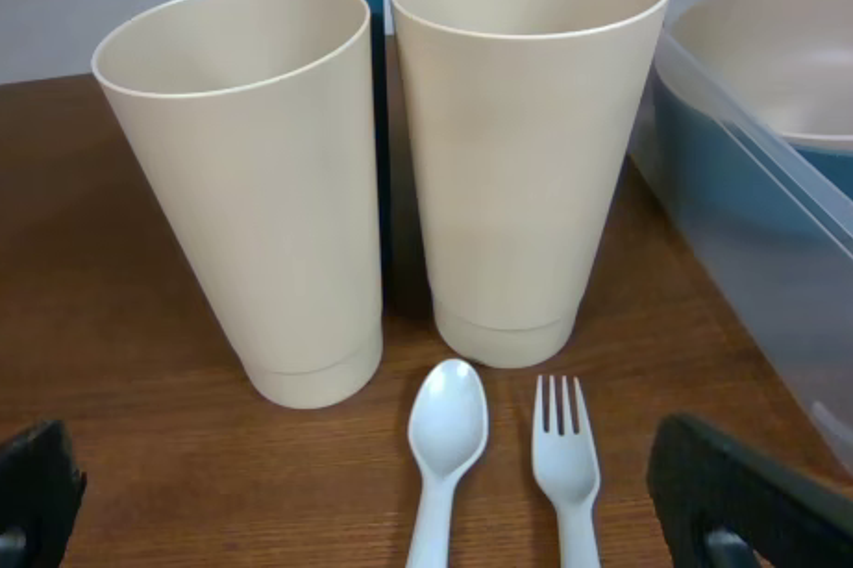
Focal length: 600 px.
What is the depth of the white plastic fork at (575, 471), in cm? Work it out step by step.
Physical size ≈ 2.4 cm
Endpoints: (535, 471), (598, 471)
Size in pixels = 598 - 535 = 63 px
Distance = focal length × physical size / size in pixels = 600 × 2.4 / 63 = 22.9 cm
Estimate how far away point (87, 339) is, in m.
0.327
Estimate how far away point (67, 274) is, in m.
0.371
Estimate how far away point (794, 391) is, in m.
0.255
